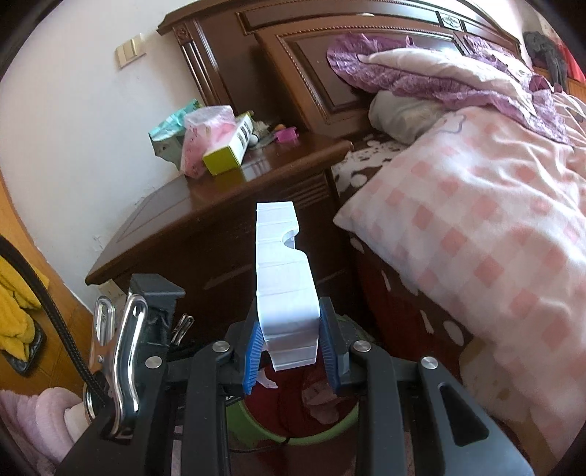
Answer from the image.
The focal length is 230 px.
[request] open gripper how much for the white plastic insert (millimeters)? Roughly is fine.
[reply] 29
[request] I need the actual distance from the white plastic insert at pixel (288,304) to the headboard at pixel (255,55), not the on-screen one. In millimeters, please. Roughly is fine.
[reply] 624
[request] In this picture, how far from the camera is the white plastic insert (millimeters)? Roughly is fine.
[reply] 105
